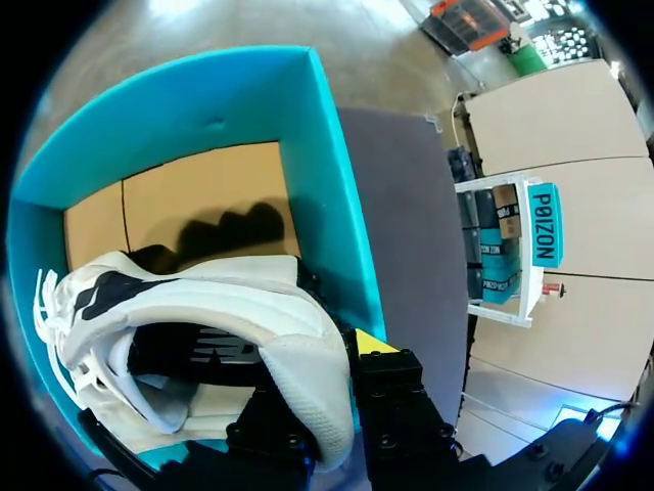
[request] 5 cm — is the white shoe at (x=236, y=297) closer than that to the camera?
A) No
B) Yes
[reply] A
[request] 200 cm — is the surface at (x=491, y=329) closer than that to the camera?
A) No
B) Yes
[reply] B
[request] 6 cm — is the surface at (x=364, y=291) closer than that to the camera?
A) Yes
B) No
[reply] B
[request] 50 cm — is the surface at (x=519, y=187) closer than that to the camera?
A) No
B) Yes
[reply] A
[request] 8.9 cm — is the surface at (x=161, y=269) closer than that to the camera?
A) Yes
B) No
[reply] B
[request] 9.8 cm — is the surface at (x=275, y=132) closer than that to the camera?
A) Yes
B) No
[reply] B
